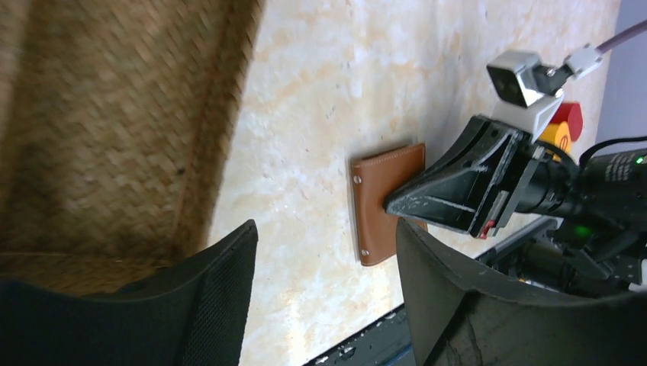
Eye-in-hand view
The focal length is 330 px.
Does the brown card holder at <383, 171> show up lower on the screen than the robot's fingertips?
no
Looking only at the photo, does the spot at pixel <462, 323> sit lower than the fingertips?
yes
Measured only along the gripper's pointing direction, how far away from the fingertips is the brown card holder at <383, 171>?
roughly 4.6 inches
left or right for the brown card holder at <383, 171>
right
